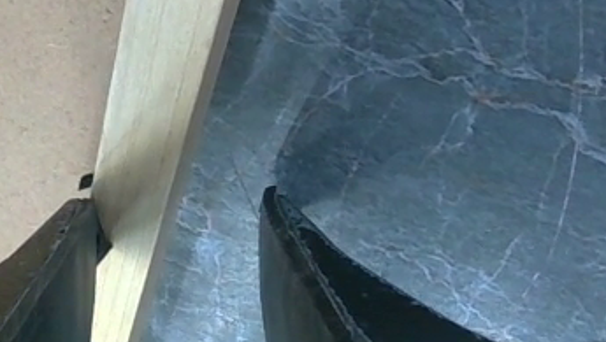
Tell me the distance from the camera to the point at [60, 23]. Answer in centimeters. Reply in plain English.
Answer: I'd estimate 13.2cm.
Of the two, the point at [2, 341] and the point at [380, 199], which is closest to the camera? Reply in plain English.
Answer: That's the point at [2, 341].
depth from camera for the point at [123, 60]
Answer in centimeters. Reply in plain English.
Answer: Roughly 13.1cm.
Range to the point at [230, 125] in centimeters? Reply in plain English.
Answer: Depth: 14.5cm.
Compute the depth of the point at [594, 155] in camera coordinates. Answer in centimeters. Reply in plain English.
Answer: It's 13.2cm away.
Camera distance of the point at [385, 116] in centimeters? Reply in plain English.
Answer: The depth is 13.6cm.
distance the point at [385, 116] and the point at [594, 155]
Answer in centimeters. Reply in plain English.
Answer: That's roughly 3.4cm.
